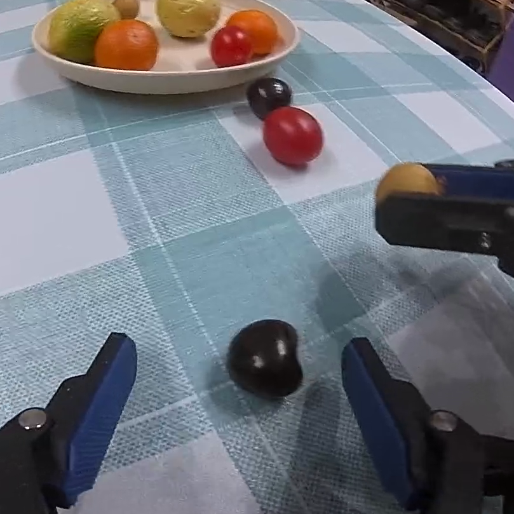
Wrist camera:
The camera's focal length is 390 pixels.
Q1. Would pushing the small yellow-brown fruit at 406,175 to the left, as seen from the camera, move it toward the red tomato at 293,135?
A1. Yes

Q2. If objects are stored in an array ordered by image column, with index 0 at the left, which gets index 0: the small yellow-brown fruit at 406,175 or the red tomato at 293,135?
A2. The red tomato

